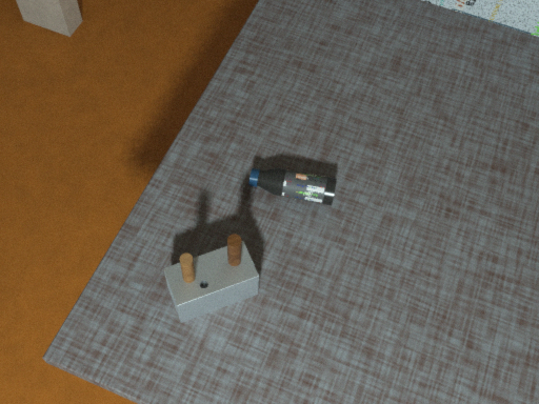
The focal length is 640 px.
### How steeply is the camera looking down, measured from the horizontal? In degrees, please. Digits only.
60

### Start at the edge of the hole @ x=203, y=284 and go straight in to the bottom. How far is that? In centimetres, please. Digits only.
1.8

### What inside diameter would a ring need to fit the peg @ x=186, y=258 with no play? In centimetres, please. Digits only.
1.7

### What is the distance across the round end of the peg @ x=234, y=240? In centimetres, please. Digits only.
1.9

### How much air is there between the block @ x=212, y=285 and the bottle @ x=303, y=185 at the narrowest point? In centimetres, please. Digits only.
11.9

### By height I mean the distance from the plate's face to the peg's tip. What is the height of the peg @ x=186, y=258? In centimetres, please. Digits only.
6.1

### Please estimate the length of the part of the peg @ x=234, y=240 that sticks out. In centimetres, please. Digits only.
6.4

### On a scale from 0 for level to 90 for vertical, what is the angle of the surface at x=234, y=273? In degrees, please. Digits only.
0

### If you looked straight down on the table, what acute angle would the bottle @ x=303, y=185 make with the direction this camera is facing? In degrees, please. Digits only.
84

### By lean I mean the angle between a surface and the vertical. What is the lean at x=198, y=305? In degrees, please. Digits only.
0

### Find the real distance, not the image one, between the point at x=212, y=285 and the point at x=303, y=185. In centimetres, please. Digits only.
23.2

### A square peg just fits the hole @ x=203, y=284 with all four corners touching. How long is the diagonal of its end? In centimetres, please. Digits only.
1.2

